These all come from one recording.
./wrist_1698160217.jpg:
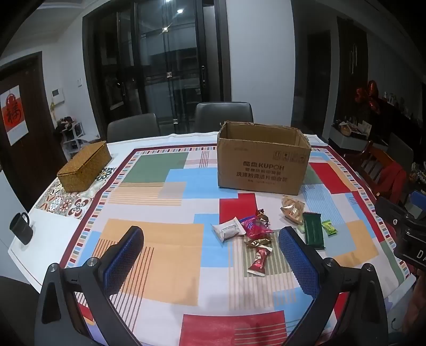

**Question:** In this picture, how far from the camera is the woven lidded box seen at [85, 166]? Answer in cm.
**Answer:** 49.5

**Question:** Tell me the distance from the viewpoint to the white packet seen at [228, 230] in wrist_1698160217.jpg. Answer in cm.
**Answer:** 32.6

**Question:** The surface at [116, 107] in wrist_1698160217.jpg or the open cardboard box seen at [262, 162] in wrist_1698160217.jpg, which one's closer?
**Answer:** open cardboard box seen at [262, 162] in wrist_1698160217.jpg

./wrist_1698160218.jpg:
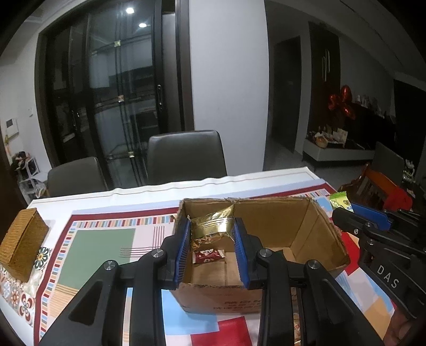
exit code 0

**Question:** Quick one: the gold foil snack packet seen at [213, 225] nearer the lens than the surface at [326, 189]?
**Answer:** yes

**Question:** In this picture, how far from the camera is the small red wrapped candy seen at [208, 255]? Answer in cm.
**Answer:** 30.2

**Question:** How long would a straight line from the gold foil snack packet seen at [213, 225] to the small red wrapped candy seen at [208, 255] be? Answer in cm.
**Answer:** 22.0

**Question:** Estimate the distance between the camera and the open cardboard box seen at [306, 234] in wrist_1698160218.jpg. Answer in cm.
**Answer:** 26.6

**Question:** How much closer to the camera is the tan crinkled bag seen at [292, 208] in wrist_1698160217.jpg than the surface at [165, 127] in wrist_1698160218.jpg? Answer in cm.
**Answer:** 91.1

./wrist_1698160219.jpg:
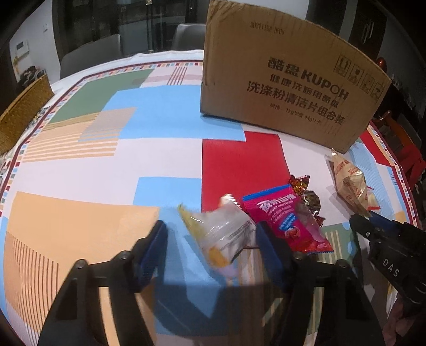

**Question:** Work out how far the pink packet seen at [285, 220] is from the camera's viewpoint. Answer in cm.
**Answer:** 10.9

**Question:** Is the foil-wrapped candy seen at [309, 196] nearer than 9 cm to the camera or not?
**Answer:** no

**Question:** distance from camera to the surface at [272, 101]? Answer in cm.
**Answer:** 16.3

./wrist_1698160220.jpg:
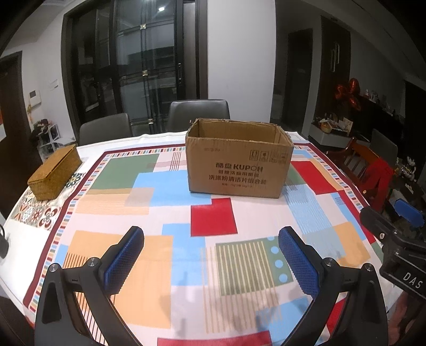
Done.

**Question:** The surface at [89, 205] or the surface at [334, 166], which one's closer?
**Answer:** surface at [89, 205]

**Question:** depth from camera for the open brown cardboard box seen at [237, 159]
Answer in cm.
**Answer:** 34.2

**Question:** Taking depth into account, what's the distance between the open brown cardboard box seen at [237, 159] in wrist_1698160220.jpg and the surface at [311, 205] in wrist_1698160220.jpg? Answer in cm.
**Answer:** 24.1

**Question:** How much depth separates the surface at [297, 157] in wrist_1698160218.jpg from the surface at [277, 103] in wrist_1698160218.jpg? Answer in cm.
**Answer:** 45.6

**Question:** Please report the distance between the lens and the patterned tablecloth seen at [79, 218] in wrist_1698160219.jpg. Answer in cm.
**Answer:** 11.9

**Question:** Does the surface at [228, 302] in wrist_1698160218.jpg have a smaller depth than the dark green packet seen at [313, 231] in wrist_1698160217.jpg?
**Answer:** yes

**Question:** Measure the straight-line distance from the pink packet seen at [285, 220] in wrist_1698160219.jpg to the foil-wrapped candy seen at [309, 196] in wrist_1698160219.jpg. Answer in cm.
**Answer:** 4.7

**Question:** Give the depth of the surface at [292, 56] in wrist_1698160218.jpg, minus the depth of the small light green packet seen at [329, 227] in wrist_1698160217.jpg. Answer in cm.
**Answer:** 165.1

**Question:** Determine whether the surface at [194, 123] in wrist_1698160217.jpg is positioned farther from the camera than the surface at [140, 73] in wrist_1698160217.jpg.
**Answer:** no

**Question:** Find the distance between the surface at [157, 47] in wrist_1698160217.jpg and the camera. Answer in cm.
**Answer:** 113.6

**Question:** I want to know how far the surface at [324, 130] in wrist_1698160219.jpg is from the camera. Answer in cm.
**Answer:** 17.3

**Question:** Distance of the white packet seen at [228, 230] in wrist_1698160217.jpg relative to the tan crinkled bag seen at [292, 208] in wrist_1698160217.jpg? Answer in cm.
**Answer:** 15.8

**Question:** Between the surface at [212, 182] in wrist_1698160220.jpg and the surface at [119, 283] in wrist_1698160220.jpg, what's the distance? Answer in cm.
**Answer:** 33.2

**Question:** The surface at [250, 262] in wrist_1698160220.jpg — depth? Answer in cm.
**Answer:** 27.1

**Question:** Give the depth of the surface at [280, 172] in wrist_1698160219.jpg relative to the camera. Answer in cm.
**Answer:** 16.6

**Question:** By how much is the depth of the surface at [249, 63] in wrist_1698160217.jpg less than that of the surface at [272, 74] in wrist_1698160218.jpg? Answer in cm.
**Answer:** 154.1

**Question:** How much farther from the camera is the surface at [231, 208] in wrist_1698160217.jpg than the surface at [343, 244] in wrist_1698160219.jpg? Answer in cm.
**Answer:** 28.5

